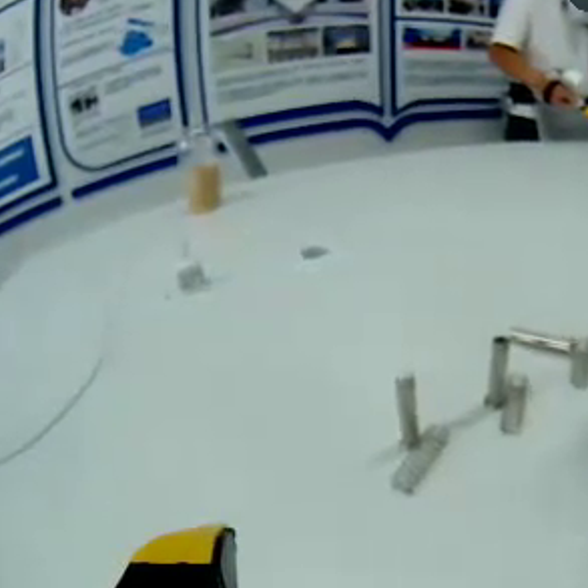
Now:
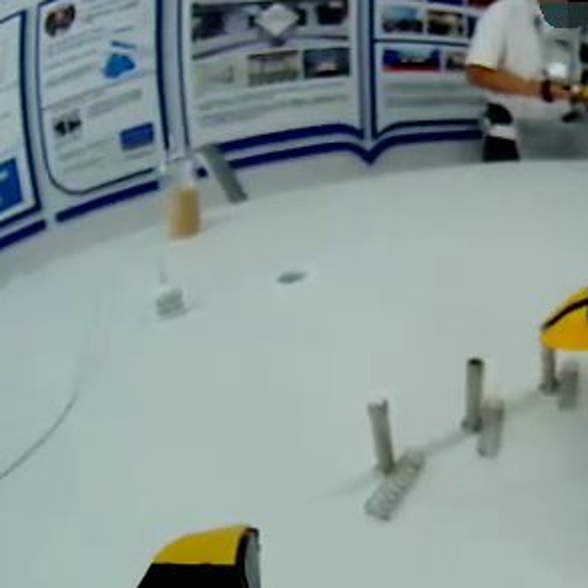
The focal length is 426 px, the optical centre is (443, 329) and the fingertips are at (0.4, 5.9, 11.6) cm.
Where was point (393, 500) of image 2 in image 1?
[417, 475]
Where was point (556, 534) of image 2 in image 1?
[578, 513]
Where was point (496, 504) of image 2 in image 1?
[519, 483]
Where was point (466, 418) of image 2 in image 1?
[489, 395]
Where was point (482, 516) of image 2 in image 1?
[505, 493]
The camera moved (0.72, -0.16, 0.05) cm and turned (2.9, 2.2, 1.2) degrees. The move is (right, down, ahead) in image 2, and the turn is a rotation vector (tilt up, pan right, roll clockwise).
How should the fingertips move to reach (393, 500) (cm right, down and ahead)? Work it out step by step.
Same point in image 1: (417, 475)
Lens distortion: too large to triangulate
Depth ≈ 25.1 cm
Right of the camera ≈ -3.2 cm
Down from the camera ≈ 10.7 cm
Offset = (right, down, depth) − fingertips = (-3.2, 10.7, 25.1) − (0.4, 5.9, 11.6) = (-3.6, 4.8, 13.5) cm
Would closing now pinch that exact spot? no
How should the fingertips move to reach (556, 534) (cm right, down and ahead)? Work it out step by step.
Same point in image 1: (578, 513)
Lens distortion: too large to triangulate
Depth ≈ 22.8 cm
Right of the camera ≈ 6.8 cm
Down from the camera ≈ 12.3 cm
Offset = (right, down, depth) − fingertips = (6.8, 12.3, 22.8) − (0.4, 5.9, 11.6) = (6.4, 6.4, 11.2) cm
Would closing now pinch that exact spot? no
